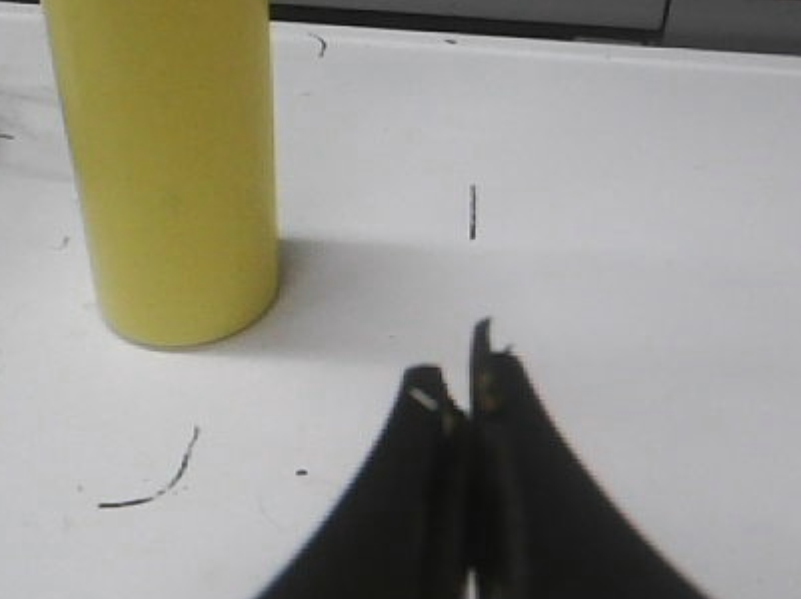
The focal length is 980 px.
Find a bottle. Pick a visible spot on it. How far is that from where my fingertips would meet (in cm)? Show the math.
Where the fingertips would meet: at (472, 438), depth ~ 11.7 cm
Bottle: at (160, 62), depth ~ 26.6 cm
Forward = object depth - fingertip depth = 26.6 - 11.7 = 14.9 cm
Right of the fingertips ~ -8.0 cm
Down from the fingertips ~ -6.1 cm
Straight-line distance = sqrt(forward**2 + right**2 + down**2) = sqrt(14.9**2 + (-8.0)**2 + (-6.1)**2) = 18.0 cm
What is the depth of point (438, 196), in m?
0.413
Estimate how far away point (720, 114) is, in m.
0.485
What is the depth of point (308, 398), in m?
0.313
